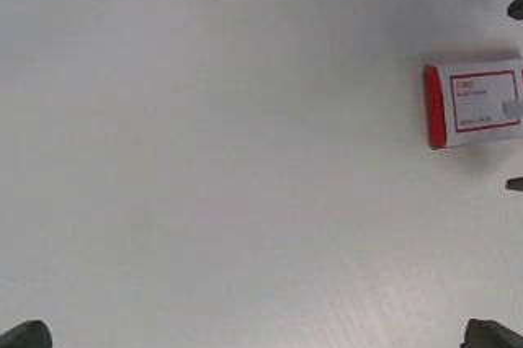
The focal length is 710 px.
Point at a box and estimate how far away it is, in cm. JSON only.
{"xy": [484, 95], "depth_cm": 34.1}
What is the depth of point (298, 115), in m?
0.307
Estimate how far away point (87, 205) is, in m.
0.268
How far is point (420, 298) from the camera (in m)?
0.342
